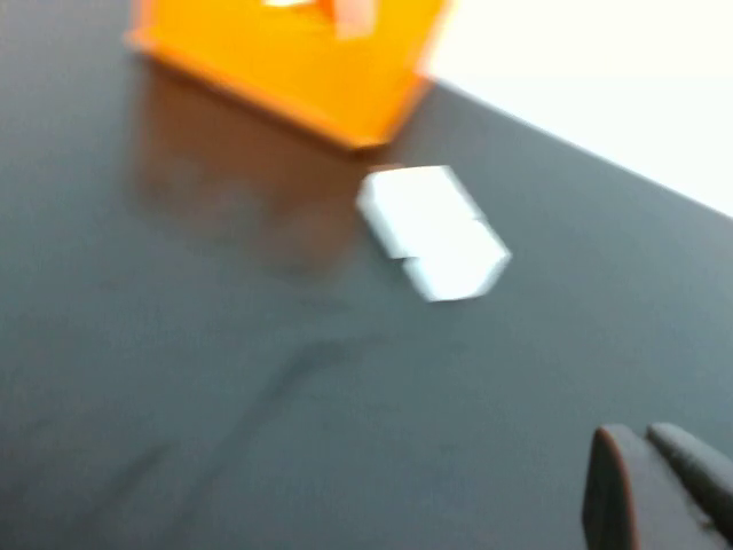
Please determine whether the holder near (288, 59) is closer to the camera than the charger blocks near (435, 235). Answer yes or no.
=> No.
